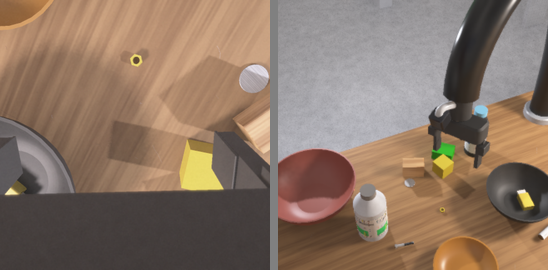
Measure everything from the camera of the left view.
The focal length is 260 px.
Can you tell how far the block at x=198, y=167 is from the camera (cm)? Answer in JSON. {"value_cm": 22.0}
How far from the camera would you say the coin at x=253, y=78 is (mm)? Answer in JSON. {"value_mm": 230}
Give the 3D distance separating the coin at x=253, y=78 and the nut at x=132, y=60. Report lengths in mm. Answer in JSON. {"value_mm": 108}
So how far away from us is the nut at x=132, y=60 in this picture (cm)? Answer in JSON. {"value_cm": 23.5}
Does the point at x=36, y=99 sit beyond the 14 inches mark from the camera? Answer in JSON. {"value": false}
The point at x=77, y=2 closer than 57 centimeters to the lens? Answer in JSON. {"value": true}
